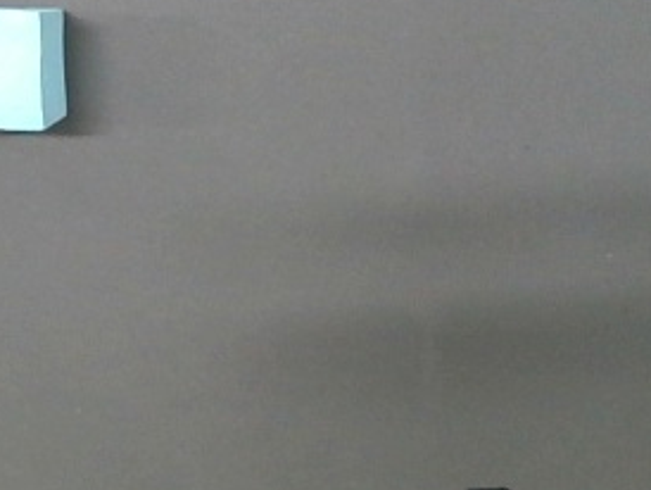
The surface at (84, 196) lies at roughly 21.3 inches from the camera.
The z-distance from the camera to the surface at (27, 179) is 21.2 inches.
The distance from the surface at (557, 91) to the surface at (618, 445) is 9.1 inches.
